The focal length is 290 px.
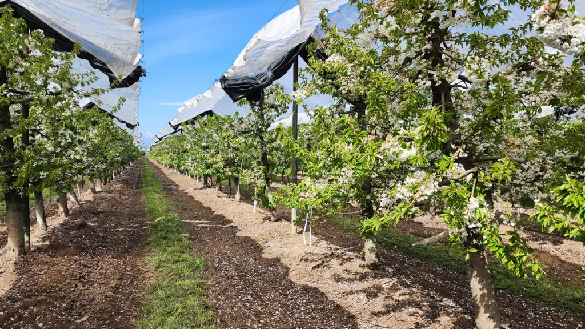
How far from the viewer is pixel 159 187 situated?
34.7m

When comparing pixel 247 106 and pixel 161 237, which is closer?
pixel 161 237

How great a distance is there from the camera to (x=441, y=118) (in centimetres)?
398

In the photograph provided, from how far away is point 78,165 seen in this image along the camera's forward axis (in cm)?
982

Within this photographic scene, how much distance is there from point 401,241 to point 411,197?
11.3 metres

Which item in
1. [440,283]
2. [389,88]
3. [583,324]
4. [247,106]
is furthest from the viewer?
[247,106]

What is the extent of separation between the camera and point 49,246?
413 inches

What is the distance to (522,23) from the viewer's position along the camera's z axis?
895cm

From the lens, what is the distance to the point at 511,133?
6238mm

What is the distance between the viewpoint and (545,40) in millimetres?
3408

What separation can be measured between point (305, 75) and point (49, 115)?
8877mm

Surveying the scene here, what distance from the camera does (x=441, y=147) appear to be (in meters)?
5.23

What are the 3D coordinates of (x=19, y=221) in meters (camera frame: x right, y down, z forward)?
(-8.62, 1.80, 9.27)

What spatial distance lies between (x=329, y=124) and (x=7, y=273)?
32.7ft

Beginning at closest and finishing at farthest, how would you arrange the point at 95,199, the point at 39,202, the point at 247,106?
the point at 39,202 < the point at 247,106 < the point at 95,199

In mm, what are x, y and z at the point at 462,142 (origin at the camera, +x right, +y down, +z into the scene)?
(3238, -419, 5590)

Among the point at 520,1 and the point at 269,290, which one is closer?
the point at 520,1

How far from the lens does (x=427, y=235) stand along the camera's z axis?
16.3 metres

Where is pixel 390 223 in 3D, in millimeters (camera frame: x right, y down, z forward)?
(1591, 951, 4766)

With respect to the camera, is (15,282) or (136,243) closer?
(15,282)

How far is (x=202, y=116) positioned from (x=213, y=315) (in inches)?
900

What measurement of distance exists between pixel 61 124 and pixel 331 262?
9.59 meters

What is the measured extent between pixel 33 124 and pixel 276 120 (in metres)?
12.0
